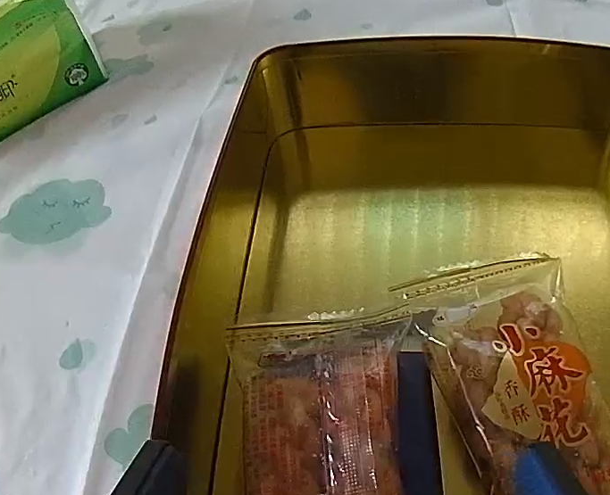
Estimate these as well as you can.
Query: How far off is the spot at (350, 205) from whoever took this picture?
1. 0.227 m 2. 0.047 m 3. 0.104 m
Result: 1
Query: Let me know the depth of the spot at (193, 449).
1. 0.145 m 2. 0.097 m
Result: 1
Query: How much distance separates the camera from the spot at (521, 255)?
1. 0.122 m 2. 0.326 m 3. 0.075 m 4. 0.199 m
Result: 4
